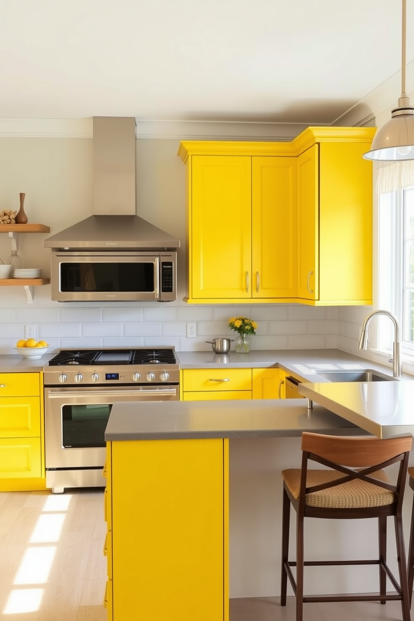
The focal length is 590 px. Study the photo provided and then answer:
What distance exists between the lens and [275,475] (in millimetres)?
2369

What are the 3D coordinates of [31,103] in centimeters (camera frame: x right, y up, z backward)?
(-117, 138, -391)

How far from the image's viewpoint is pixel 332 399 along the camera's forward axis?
6.65 ft

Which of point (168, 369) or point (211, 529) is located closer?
point (211, 529)

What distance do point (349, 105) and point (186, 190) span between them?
4.19 ft

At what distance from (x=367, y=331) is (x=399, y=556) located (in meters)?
0.95

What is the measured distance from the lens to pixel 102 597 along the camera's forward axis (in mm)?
2619

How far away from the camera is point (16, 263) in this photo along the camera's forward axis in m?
4.26

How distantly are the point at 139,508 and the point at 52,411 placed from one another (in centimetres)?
199

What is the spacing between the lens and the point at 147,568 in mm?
2021

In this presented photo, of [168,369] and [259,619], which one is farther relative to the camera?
[168,369]

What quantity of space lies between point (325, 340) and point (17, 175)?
2653mm

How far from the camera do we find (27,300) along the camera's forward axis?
4.36m

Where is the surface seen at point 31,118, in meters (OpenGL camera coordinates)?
(-1.27, 1.39, -4.25)

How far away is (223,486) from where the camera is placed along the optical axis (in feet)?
6.74

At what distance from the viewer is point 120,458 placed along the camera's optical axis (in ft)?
6.57

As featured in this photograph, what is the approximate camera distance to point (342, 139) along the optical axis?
3.78 meters

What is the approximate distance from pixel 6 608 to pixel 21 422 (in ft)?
4.76

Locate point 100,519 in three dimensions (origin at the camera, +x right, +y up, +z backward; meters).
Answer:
(-0.63, -1.25, -3.49)

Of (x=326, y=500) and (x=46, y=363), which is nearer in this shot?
(x=326, y=500)

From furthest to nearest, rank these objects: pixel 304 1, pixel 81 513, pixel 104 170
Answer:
pixel 104 170, pixel 81 513, pixel 304 1

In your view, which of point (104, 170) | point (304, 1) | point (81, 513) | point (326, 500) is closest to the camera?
point (326, 500)

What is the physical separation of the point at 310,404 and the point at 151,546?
80 centimetres
